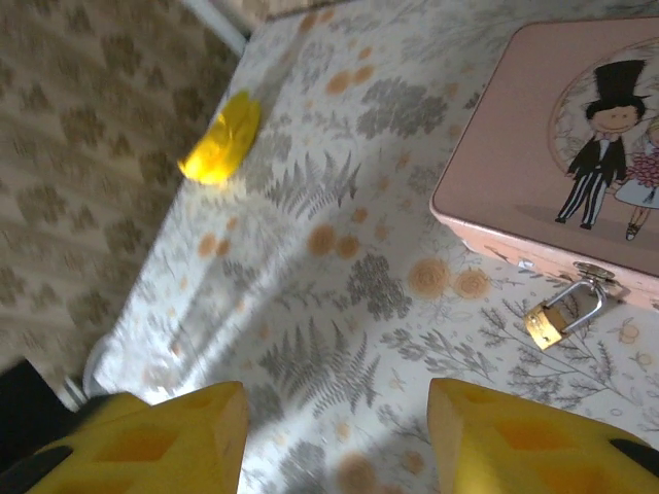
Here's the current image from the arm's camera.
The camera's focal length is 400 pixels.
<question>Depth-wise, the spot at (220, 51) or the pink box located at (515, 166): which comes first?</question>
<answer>The pink box located at (515, 166) is in front.</answer>
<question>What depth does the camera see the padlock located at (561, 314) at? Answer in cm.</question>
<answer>The padlock located at (561, 314) sits about 31.5 cm away.</answer>
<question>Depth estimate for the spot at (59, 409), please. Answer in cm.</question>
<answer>15.3 cm or so.</answer>
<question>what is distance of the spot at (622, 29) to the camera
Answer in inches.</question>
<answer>10.9 in from the camera.</answer>
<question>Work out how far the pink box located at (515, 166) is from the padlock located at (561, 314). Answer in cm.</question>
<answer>Around 12.5 cm.</answer>
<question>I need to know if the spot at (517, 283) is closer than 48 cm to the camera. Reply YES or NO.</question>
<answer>YES</answer>
